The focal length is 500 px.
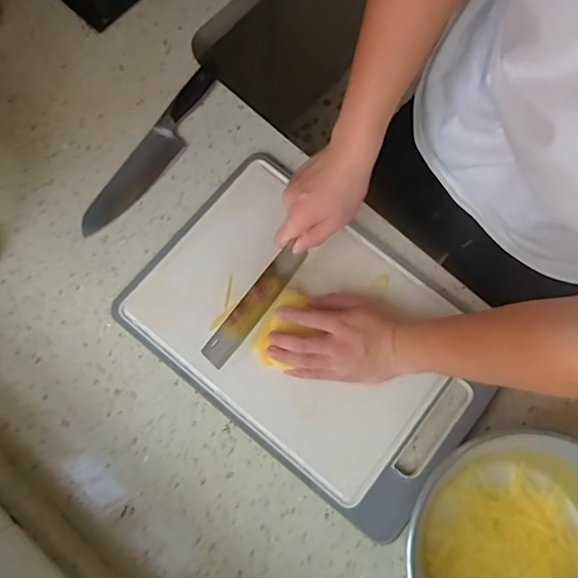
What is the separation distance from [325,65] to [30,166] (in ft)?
3.163

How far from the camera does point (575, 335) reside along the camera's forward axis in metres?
0.341

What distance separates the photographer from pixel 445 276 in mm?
642

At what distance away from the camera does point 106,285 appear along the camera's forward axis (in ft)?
2.040

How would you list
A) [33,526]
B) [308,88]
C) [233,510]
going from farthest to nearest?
[308,88] → [233,510] → [33,526]

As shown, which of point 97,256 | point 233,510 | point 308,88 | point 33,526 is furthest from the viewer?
point 308,88

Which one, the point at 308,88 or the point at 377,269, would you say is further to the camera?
the point at 308,88

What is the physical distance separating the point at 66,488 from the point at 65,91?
518 millimetres

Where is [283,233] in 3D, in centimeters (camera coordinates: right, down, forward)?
(-0.6, -6.0, 53.5)

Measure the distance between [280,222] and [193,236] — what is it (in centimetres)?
11.1

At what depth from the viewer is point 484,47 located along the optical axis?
0.517 metres

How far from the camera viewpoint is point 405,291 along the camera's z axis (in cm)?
63.3

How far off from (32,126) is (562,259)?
2.249 feet

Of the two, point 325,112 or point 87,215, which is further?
point 325,112

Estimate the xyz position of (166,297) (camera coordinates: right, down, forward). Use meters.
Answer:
(-0.149, 0.011, 0.604)

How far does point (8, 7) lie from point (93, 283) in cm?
43.4

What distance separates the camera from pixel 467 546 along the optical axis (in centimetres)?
53.8

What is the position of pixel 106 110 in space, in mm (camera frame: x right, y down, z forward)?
(-250, -245, 681)

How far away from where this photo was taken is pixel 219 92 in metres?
0.688

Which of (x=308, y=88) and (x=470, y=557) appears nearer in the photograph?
(x=470, y=557)

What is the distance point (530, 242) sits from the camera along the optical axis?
1.838 ft

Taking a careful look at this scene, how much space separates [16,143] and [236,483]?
52.5 centimetres

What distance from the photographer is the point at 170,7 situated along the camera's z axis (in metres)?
0.721
